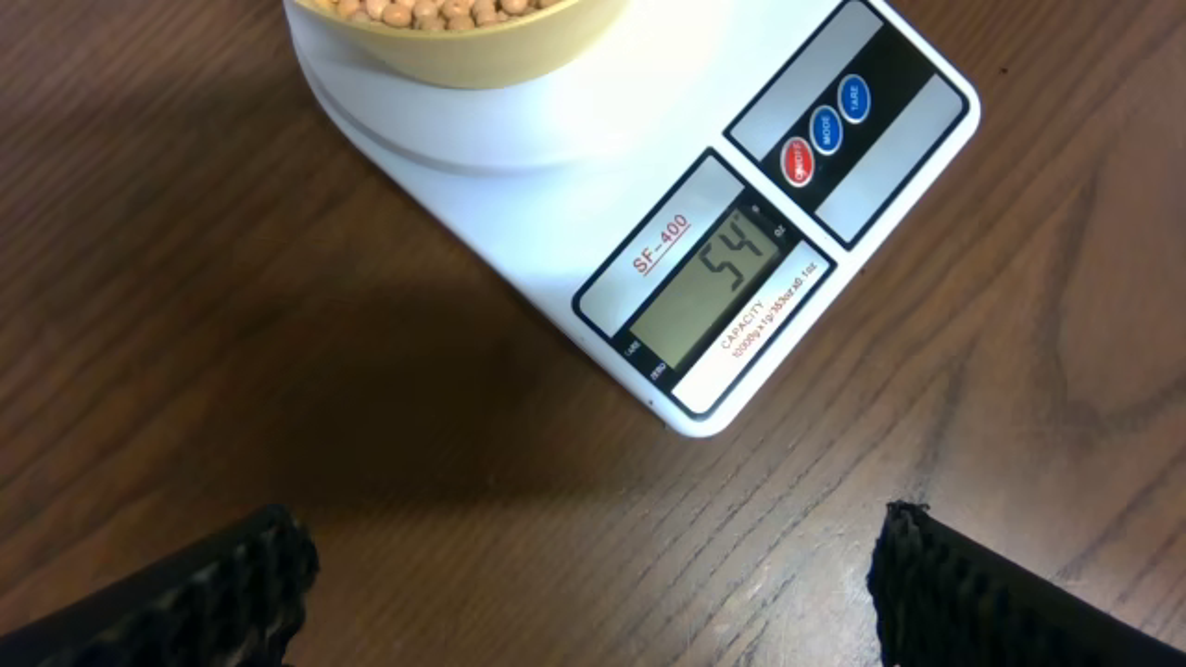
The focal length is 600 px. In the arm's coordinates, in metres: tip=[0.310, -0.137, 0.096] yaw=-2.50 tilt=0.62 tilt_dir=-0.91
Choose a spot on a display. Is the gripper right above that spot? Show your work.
Display: pixel (734, 256)
Going straight down, the gripper lands at: (600, 490)
Gap right in the picture ≈ 0.042 m
Gap up in the picture ≈ 0.072 m
Picture right, in the arm's axes = (cos(yaw), sin(yaw)) = (cos(-2.50), sin(-2.50)) = (-0.801, -0.598)
Picture up, in the arm's axes = (-sin(yaw), cos(yaw)) = (0.598, -0.801)
Move = gap right · picture right + gap up · picture up = 0.042 · (-0.801, -0.598) + 0.072 · (0.598, -0.801) = (0.009, -0.083) m
Target = tip + move = (0.310, -0.137) + (0.009, -0.083) = (0.319, -0.220) m
Length of the move = √(0.009² + (-0.083)²) = 0.083 m
Lined up (within 0.02 m)? 0.083 ≥ 0.02, so no
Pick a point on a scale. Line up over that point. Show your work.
Scale: pixel (677, 184)
Going straight down, the gripper lands at: (600, 490)
Gap right in the picture ≈ 0.023 m
Gap up in the picture ≈ 0.095 m
Picture right, in the arm's axes = (cos(yaw), sin(yaw)) = (cos(-2.50), sin(-2.50)) = (-0.801, -0.598)
Picture up, in the arm's axes = (-sin(yaw), cos(yaw)) = (0.598, -0.801)
Move = gap right · picture right + gap up · picture up = 0.023 · (-0.801, -0.598) + 0.095 · (0.598, -0.801) = (0.038, -0.090) m
Target = tip + move = (0.310, -0.137) + (0.038, -0.090) = (0.348, -0.227) m
Length of the move = √(0.038² + (-0.090)²) = 0.098 m
Lined up before moving (within 0.02 m)? 0.098 ≥ 0.02, so no
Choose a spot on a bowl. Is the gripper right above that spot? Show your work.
Bowl: pixel (495, 56)
Going straight down, the gripper lands at: (600, 490)
Gap right in the picture ≈ -0.025 m
Gap up in the picture ≈ 0.110 m
Picture right, in the arm's axes = (cos(yaw), sin(yaw)) = (cos(-2.50), sin(-2.50)) = (-0.801, -0.598)
Picture up, in the arm's axes = (-sin(yaw), cos(yaw)) = (0.598, -0.801)
Move = gap right · picture right + gap up · picture up = -0.025 · (-0.801, -0.598) + 0.110 · (0.598, -0.801) = (0.086, -0.073) m
Target = tip + move = (0.310, -0.137) + (0.086, -0.073) = (0.396, -0.210) m
Length of the move = √(0.086² + (-0.073)²) = 0.113 m
Lined up (within 0.02 m)? 0.113 ≥ 0.02, so no
